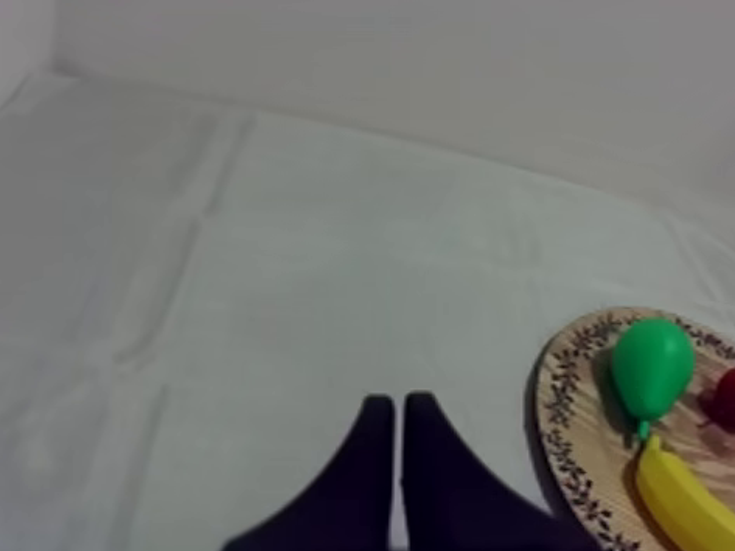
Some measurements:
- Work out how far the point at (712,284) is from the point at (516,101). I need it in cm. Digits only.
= 31.2
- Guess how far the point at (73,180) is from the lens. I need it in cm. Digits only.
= 47.5
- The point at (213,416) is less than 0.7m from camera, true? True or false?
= true
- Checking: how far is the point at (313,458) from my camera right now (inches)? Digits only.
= 12.5
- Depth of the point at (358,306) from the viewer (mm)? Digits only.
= 433
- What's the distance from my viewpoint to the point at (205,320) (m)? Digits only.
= 0.385
